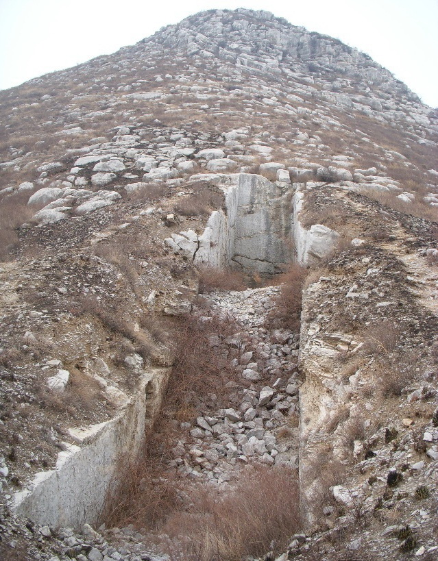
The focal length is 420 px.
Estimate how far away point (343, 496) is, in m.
3.98
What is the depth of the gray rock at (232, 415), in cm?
717.6
